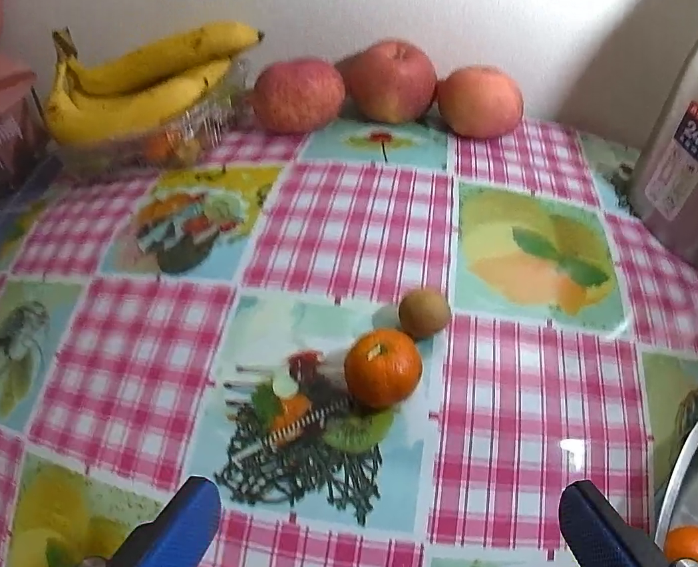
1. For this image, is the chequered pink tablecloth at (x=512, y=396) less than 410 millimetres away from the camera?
Yes
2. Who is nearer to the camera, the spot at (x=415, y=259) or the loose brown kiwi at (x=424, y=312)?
The loose brown kiwi at (x=424, y=312)
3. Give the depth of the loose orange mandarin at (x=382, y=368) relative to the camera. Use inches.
6.9 inches
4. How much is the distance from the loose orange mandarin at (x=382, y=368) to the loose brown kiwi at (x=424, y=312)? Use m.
0.042 metres
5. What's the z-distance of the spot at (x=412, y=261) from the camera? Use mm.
244 millimetres
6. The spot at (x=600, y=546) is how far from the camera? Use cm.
6.7 centimetres
